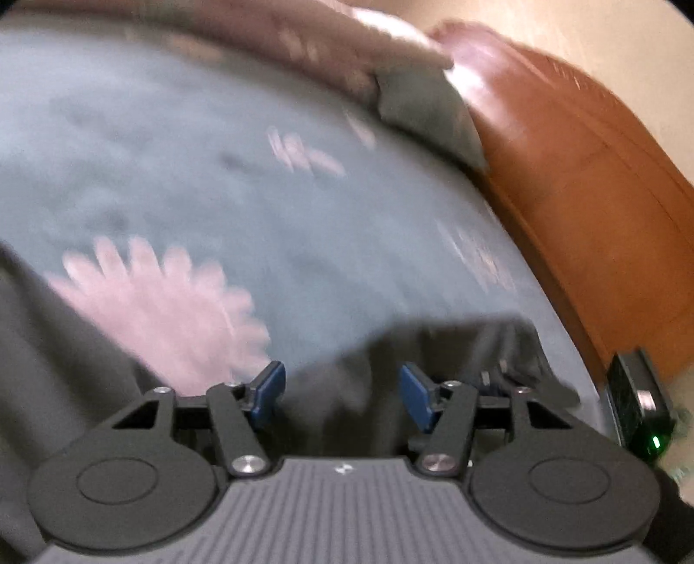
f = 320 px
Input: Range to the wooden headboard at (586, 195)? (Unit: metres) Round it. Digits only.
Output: 0.70
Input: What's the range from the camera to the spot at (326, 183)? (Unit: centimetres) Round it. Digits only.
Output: 37
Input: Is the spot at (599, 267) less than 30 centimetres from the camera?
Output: No.
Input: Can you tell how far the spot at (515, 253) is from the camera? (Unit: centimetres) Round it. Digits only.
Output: 77
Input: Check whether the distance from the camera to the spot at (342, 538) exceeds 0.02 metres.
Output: Yes.
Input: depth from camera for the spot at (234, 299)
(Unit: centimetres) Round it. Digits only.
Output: 20
